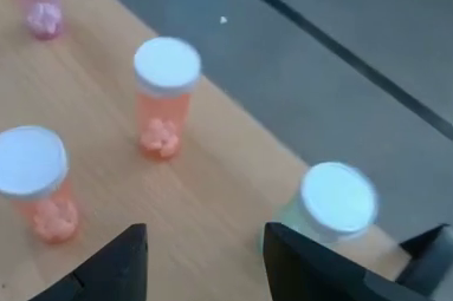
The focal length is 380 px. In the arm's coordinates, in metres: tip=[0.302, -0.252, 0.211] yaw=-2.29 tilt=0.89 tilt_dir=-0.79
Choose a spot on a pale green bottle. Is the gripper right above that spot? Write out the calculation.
Pale green bottle: pixel (332, 205)
Where the gripper would land: (186, 293)
Gap right in the picture: about 0.044 m
Gap up in the picture: about 0.016 m
Picture right, in the arm's axes = (cos(yaw), sin(yaw)) = (cos(-2.29), sin(-2.29)) = (-0.659, -0.752)
Picture up, in the arm's axes = (-sin(yaw), cos(yaw)) = (0.752, -0.659)
Move = gap right * picture right + gap up * picture up = 0.044 * (-0.659, -0.752) + 0.016 * (0.752, -0.659) = (-0.017, -0.044) m
Goal = tip + move = (0.302, -0.252) + (-0.017, -0.044) = (0.285, -0.296) m
Length of the move = sqrt((-0.017)^2 + (-0.044)^2) = 0.047 m
Lined up (within 0.02 m)? 0.047 >= 0.02, so no
